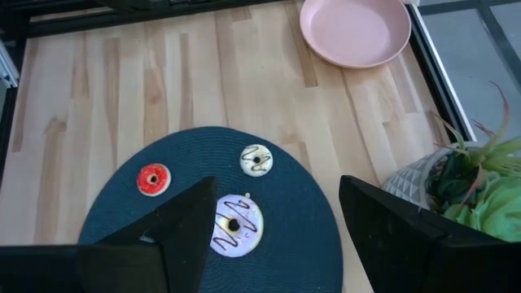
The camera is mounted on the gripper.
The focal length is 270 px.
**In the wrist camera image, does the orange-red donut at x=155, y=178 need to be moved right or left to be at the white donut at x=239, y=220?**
right

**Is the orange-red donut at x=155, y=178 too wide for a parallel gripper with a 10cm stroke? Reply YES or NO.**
NO

